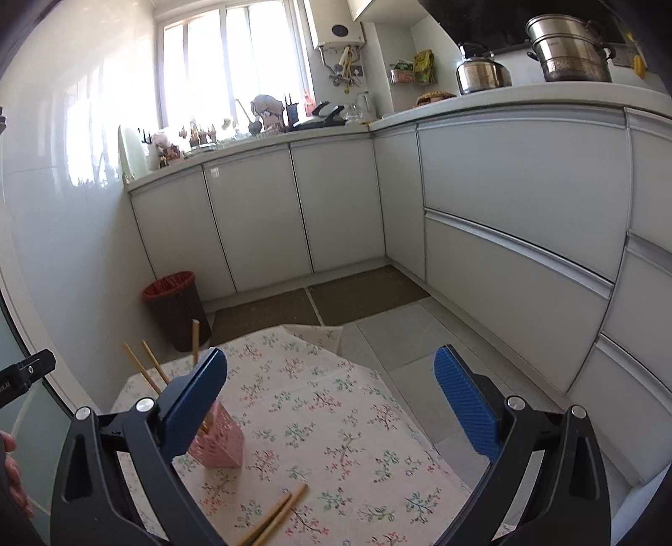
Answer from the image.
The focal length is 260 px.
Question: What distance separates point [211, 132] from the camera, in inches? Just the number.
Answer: 54.5

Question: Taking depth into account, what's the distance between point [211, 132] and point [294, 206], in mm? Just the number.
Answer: 919

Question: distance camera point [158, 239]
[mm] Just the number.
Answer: 1022

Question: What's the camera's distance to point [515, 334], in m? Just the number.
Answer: 0.587

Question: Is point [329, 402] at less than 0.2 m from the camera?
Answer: no

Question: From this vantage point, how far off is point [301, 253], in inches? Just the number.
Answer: 49.4

